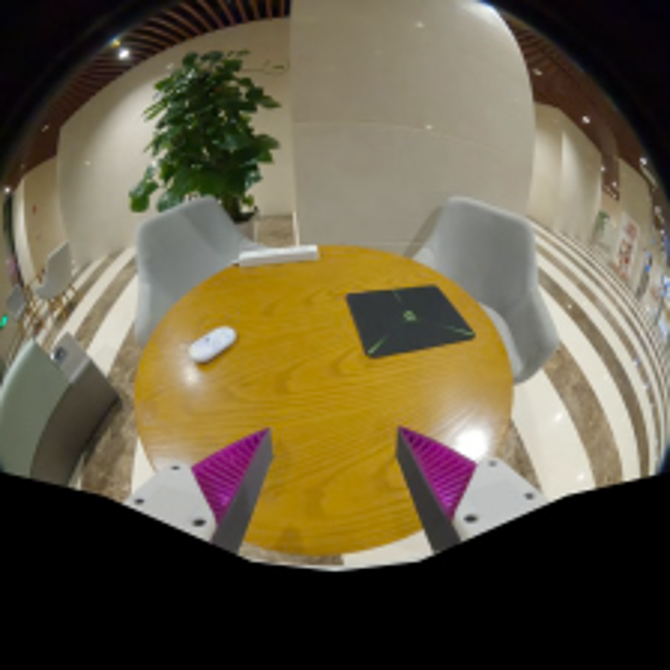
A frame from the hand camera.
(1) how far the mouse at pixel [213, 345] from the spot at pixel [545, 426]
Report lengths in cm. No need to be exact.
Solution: As the crow flies, the mouse at pixel [213, 345] to the spot at pixel [545, 426] is 181 centimetres.
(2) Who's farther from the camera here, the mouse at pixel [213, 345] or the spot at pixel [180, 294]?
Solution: As for the mouse at pixel [213, 345] and the spot at pixel [180, 294], the farther away is the spot at pixel [180, 294].
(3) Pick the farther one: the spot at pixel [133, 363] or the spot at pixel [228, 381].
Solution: Of the spot at pixel [133, 363] and the spot at pixel [228, 381], the camera is farther from the spot at pixel [133, 363].
